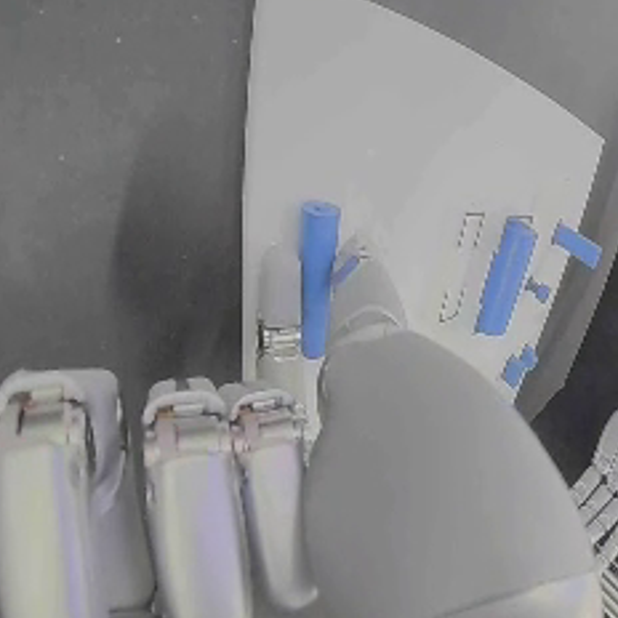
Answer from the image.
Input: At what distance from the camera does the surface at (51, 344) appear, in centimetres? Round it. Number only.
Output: 10
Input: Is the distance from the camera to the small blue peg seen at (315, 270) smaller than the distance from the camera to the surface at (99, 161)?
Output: no
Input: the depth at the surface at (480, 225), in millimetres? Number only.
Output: 194
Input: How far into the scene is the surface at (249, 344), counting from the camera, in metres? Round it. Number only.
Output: 0.14
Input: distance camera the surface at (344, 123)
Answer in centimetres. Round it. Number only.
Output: 13
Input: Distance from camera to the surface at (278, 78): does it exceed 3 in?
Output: yes
